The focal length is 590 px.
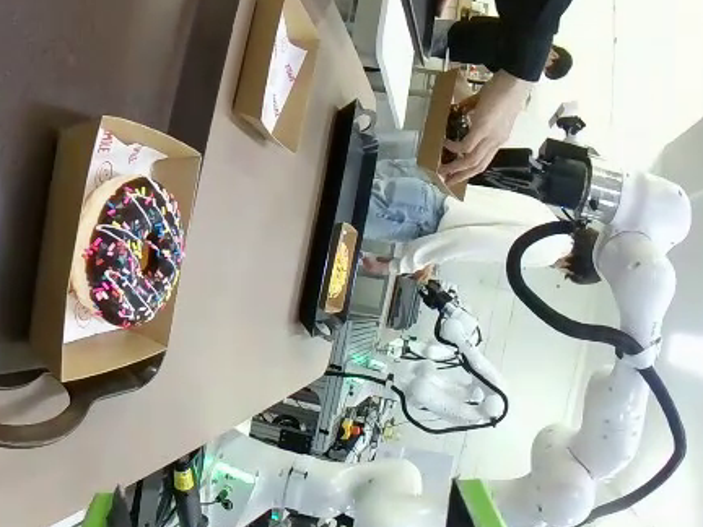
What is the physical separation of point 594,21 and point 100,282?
539.8 centimetres

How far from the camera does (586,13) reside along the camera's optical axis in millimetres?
4687

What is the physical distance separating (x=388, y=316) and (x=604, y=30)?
11.802 ft

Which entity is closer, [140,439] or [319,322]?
[140,439]

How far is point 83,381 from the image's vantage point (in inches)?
13.42

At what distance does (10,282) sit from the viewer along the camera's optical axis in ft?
0.91

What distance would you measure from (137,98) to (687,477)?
3.62 meters

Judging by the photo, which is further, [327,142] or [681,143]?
[681,143]

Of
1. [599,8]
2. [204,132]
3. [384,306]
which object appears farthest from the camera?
[599,8]

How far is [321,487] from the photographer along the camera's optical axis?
1045mm

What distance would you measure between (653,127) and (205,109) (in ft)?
16.55

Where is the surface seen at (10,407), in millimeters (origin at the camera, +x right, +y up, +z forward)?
(-190, -79, 284)

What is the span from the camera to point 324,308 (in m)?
0.92

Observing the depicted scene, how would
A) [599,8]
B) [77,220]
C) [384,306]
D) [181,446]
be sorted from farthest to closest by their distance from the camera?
[599,8] → [384,306] → [181,446] → [77,220]

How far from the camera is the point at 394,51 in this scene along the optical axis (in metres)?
1.51

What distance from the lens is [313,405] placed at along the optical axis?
266.0 centimetres

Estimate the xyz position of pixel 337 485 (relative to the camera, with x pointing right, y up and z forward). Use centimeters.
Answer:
(-2.0, -41.3, 104.6)

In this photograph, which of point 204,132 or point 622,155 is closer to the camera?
point 204,132

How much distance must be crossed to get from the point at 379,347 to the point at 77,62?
2.98 m

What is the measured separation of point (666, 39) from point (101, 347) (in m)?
5.39

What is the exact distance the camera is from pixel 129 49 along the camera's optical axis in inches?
13.64

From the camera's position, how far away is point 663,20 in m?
4.37

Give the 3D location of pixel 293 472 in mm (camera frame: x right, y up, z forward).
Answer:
(-104, -392, 1056)
